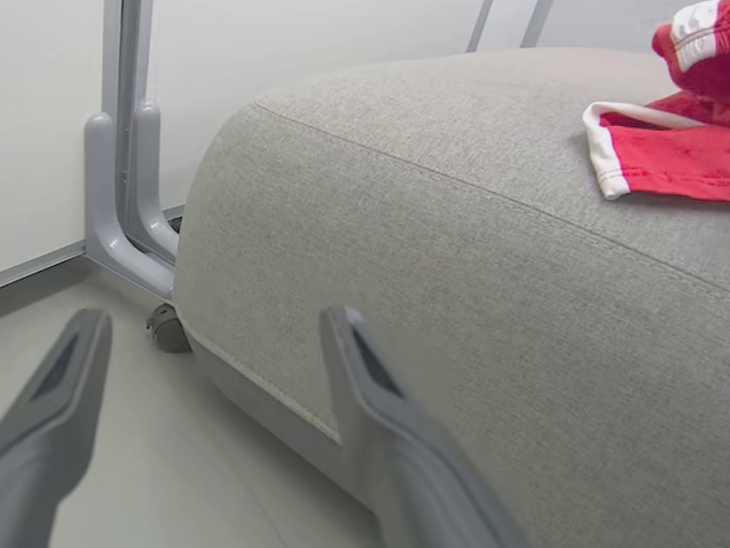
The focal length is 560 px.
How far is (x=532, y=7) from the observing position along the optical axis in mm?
1337

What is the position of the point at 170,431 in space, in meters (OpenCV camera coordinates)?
(-0.196, 0.163, 0.543)

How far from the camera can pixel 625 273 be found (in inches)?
12.93

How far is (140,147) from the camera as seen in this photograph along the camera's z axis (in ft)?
2.19

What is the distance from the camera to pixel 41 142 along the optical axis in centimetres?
53.7

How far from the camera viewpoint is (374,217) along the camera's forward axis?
0.38 m

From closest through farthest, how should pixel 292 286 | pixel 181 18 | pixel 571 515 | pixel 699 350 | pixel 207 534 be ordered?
pixel 699 350, pixel 571 515, pixel 292 286, pixel 207 534, pixel 181 18

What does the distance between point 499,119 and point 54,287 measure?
1.893 ft

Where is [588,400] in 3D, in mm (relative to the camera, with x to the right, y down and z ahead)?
(118, 69, 335)

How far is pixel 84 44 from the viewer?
537mm

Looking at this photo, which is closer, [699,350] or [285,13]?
[699,350]

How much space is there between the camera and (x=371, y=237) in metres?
0.38

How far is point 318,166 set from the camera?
39.8 cm

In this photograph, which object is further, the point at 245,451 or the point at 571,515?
the point at 245,451

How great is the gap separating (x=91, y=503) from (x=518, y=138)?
1.468ft

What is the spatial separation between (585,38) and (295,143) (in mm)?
1114

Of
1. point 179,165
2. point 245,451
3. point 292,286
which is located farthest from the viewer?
point 179,165

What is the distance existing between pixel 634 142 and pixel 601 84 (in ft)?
0.72

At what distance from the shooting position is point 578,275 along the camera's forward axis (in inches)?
13.16

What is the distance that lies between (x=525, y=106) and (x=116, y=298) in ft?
1.73

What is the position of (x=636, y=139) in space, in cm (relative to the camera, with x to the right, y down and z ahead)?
(15.6, -7.9, 37.0)

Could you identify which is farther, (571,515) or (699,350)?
(571,515)

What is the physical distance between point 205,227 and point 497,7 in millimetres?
1136
